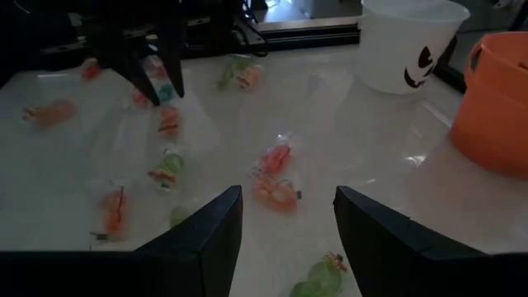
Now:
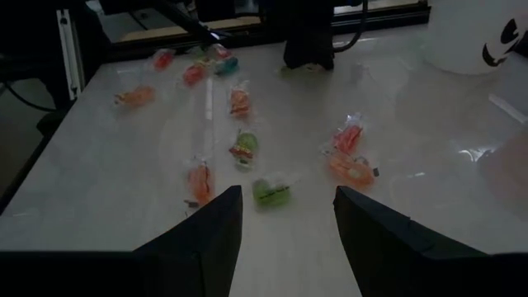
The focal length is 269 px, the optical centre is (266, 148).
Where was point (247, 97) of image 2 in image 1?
[177, 114]
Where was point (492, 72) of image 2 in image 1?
[414, 92]
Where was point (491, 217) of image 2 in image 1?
hidden
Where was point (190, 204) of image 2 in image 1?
[98, 236]
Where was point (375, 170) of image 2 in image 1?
[299, 192]
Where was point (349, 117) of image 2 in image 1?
[279, 136]
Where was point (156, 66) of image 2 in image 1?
[82, 77]
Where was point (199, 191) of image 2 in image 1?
[109, 221]
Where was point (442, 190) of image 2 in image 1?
hidden
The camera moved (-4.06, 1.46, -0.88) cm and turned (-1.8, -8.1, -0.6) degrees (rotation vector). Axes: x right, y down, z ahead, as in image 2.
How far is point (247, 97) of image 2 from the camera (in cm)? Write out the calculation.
Match in image 1: (177, 114)
Lens distortion: small
Without the rotation = (177, 114) rotated by (1.8, 8.1, 0.6) degrees = (218, 106)
Parallax in x = 218 - 247 = -29 px
Pixels from centre = 218 - 266 = -48 px
Depth = (focal length * move right - pixels from centre * move ahead) / parallax = (269 * (-4.06) - (-48) * (-0.88)) / (-29) = (-1092.14 - 42.24) / (-29) = -1134.38 / (-29) = 39.1 cm
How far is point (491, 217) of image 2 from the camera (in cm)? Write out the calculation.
Match in image 1: hidden, so can't triangulate
Depth ≈ 23.4 cm
